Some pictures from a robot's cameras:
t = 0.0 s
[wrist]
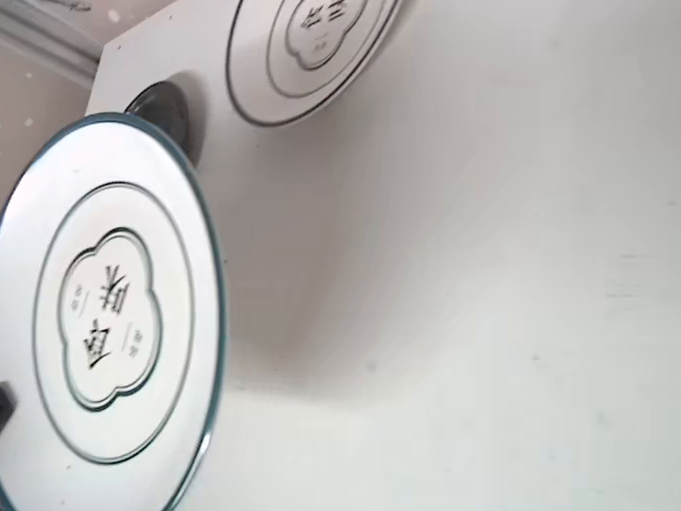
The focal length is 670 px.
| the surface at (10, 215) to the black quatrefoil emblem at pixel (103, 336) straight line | 9 centimetres |
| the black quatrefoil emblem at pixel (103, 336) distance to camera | 31 centimetres |
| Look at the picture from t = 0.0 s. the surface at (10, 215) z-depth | 35 centimetres |
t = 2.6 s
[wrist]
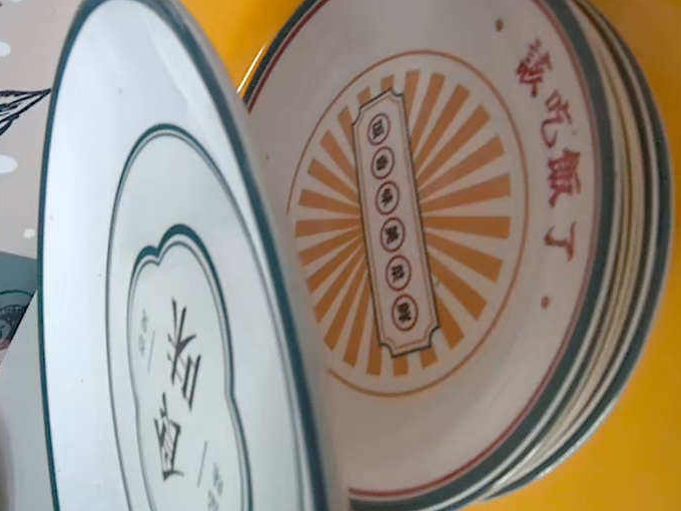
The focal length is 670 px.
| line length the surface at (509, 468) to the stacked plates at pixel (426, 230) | 7 centimetres |
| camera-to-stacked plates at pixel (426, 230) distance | 22 centimetres |
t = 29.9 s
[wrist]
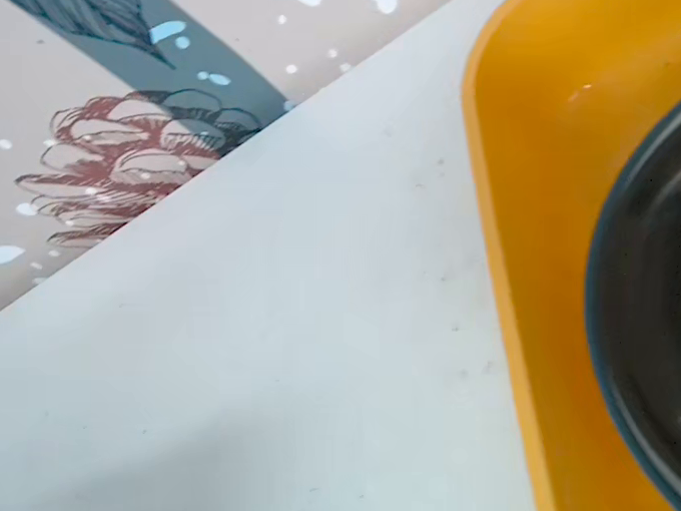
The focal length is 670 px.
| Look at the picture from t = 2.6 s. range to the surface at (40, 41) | 45 centimetres |
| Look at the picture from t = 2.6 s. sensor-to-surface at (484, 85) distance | 20 centimetres |
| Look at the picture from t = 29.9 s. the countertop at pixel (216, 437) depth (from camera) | 45 centimetres |
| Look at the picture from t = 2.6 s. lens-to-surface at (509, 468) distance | 18 centimetres |
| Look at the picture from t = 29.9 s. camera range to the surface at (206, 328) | 50 centimetres |
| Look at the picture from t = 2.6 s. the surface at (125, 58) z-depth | 15 centimetres |
